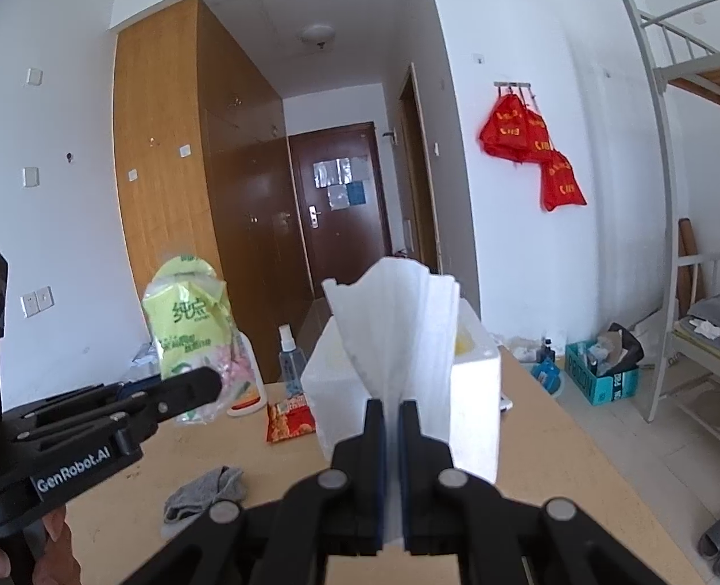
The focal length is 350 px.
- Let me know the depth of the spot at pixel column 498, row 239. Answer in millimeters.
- approximately 1579 millimeters
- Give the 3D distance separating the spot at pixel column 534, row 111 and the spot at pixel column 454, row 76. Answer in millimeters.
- approximately 431 millimeters
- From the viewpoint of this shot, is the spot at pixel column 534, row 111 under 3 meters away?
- yes
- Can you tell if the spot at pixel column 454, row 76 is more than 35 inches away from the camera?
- yes
